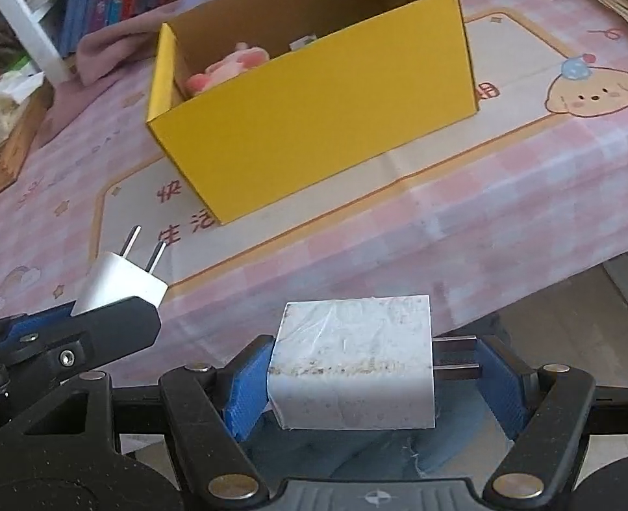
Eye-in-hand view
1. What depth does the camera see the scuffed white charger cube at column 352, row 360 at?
about 4.9 in
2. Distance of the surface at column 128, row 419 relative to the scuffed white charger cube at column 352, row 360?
about 2.3 in
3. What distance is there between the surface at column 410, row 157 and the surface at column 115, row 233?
about 11.7 in
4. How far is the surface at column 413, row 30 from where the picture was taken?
about 12.2 in
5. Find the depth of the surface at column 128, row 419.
about 3.5 in
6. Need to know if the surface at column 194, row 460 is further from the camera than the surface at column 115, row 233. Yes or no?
no
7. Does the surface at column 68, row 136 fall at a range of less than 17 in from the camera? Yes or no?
no
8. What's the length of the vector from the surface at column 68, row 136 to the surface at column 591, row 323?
about 42.9 in
